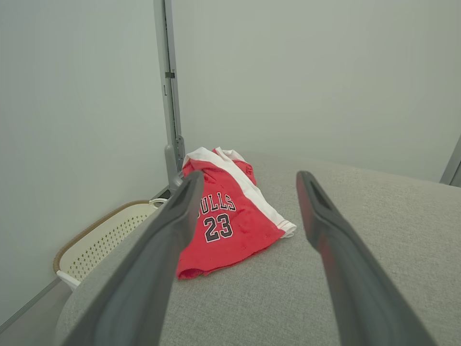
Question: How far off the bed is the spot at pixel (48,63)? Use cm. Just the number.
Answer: 20.3

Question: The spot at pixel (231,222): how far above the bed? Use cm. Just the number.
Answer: 2.1

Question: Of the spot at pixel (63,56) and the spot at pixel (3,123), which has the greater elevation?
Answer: spot at pixel (63,56)

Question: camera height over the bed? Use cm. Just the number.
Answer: 23.7

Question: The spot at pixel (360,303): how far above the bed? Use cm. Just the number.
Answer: 17.9

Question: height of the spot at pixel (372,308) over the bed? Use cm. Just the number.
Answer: 18.0

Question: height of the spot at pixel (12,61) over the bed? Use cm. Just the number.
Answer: 21.4

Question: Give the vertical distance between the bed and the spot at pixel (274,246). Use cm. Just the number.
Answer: 0.0

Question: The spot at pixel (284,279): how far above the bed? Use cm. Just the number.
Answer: 0.0

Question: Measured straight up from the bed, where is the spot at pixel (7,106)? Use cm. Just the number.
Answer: 13.9

